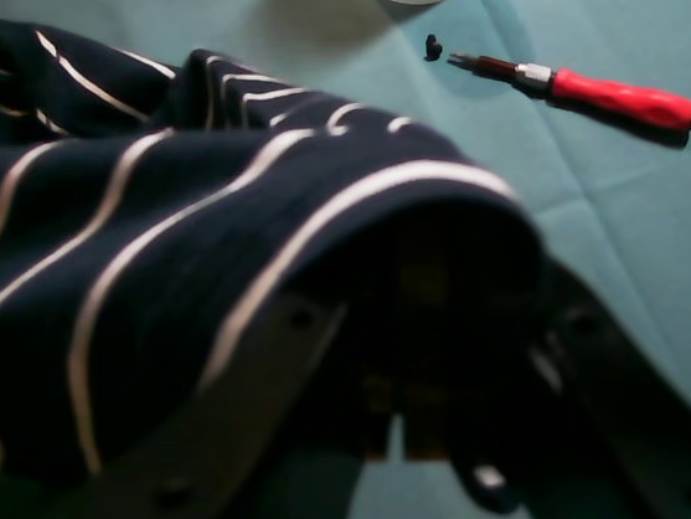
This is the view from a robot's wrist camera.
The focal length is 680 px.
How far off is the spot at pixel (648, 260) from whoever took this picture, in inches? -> Maybe 13.2 in.
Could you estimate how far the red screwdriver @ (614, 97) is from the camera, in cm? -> 36.1 cm from the camera.
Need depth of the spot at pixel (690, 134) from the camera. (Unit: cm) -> Maybe 36.2 cm.
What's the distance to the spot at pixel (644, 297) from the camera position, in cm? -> The camera is 32.8 cm from the spot at pixel (644, 297).
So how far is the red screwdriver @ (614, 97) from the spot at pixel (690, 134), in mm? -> My estimate is 50 mm.
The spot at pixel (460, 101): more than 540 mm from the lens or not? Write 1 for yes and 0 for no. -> 0
